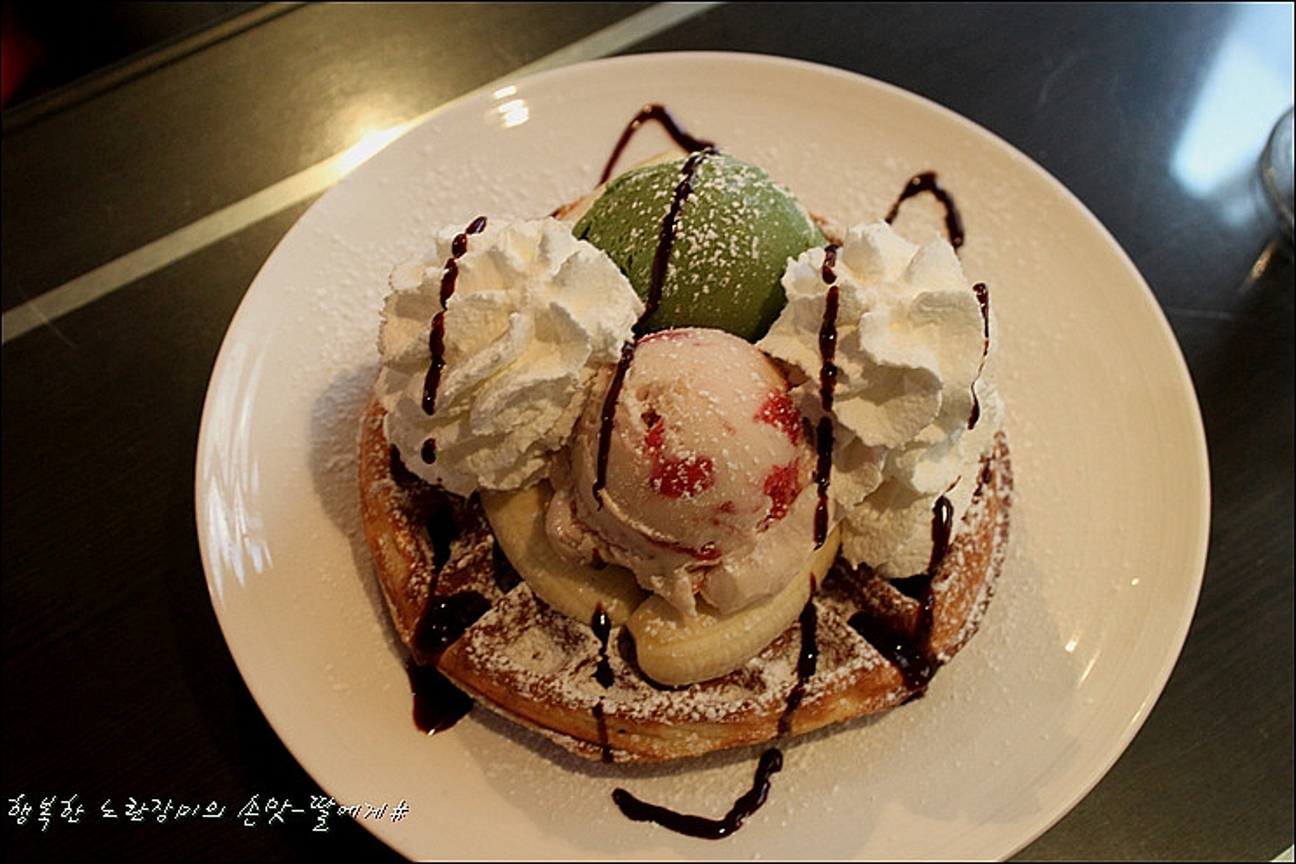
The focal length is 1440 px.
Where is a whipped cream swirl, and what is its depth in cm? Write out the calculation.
Location: (895, 386)
Opposite edges: (877, 226), (912, 575)
Span in the image = sqrt((912 - 877)^2 + (575 - 226)^2) = 351 px
Physical span ≈ 8.7 cm
Depth = focal length * physical span / span in the image = 1440 * 8.7 / 351 = 35.7 cm
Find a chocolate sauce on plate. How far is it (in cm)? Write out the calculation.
Location: (704, 822)
Opposite edges: (627, 817), (769, 789)
Span in the image = sqrt((769 - 627)^2 + (817 - 789)^2) = 145 px
Physical span ≈ 3.9 cm
Depth = focal length * physical span / span in the image = 1440 * 3.9 / 145 = 38.7 cm
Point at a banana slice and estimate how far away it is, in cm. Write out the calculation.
Location: (716, 632)
Opposite edges: (640, 664), (835, 557)
Span in the image = sqrt((835 - 640)^2 + (664 - 557)^2) = 222 px
Physical span ≈ 5.7 cm
Depth = focal length * physical span / span in the image = 1440 * 5.7 / 222 = 37.0 cm
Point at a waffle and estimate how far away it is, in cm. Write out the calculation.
Location: (596, 657)
Opposite edges: (392, 610), (958, 646)
Span in the image = sqrt((958 - 392)^2 + (646 - 610)^2) = 567 px
Physical span ≈ 15.2 cm
Depth = focal length * physical span / span in the image = 1440 * 15.2 / 567 = 38.6 cm
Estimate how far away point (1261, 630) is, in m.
0.457
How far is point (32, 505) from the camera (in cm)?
47.0
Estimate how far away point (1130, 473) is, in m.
0.446
